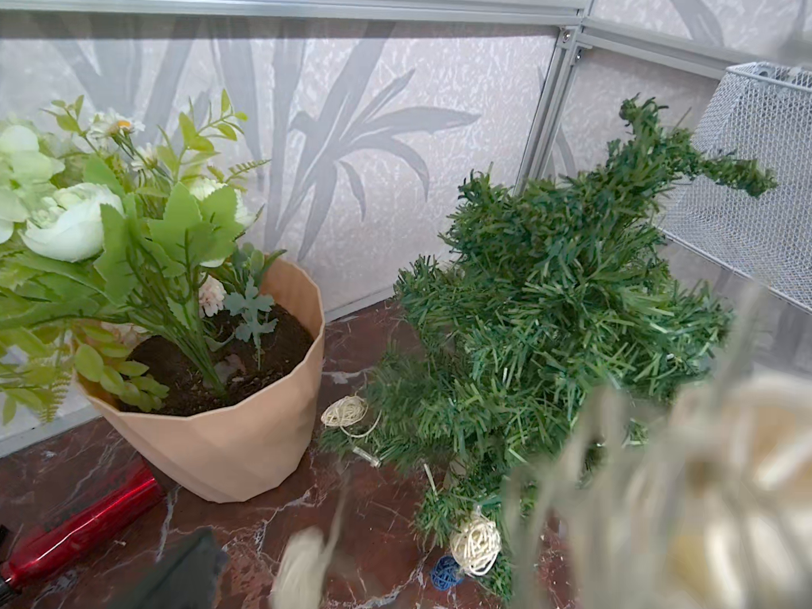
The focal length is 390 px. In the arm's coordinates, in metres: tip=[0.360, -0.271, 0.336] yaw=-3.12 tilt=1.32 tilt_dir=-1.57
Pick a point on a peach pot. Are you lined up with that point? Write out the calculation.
Peach pot: pixel (228, 452)
Where the gripper would land if lowered straight down: below the image
Gap right in the image ≈ -0.127 m
Gap up in the image ≈ 0.135 m
Image right, in the arm's axes = (cos(yaw), sin(yaw)) = (cos(-3.12), sin(-3.12)) = (-1.000, -0.022)
Image up, in the arm's axes = (-sin(yaw), cos(yaw)) = (0.022, -1.000)
Move = gap right × image right + gap up × image up = -0.127 × (-1.000, -0.022) + 0.135 × (0.022, -1.000) = (0.130, -0.132) m
Goal = tip + move = (0.360, -0.271) + (0.130, -0.132) = (0.490, -0.403) m
Length of the move = √(0.130² + (-0.132)²) = 0.185 m
Lined up (within 0.02 m)? 0.185 ≥ 0.02, so no
